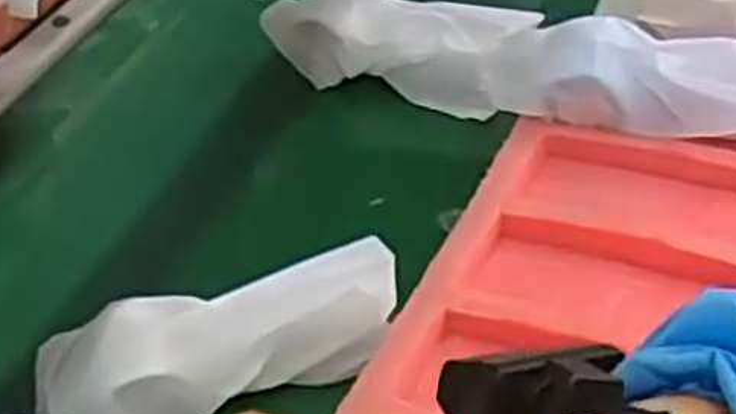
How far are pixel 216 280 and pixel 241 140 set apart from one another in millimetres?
106

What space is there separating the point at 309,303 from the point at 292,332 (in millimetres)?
17

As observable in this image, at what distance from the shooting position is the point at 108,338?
0.54 m

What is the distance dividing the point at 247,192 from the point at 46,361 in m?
0.27

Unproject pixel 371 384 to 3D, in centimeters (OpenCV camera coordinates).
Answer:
(0.2, 8.5, 50.5)

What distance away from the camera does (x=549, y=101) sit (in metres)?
0.65

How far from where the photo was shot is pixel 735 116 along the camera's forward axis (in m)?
0.62

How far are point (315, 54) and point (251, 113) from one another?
66 mm

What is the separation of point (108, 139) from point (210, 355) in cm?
39.5

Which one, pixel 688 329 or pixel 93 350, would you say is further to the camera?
pixel 93 350

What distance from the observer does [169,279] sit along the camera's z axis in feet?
2.53

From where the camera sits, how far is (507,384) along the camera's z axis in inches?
14.37

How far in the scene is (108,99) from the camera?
86.7cm

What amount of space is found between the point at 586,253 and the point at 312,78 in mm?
278

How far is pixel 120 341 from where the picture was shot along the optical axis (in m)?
0.53

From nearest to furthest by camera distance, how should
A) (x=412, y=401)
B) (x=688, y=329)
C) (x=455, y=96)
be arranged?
(x=688, y=329), (x=412, y=401), (x=455, y=96)

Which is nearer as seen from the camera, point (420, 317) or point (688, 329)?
point (688, 329)

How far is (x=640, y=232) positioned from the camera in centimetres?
58.2

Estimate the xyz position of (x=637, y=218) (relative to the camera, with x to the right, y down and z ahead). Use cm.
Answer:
(15.1, 0.6, 59.6)

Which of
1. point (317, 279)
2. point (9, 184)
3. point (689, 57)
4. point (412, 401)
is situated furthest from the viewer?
point (9, 184)

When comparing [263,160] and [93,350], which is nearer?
[93,350]

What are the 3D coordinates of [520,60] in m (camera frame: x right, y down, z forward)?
(0.096, -0.092, 0.670)

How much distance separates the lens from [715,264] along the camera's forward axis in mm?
562
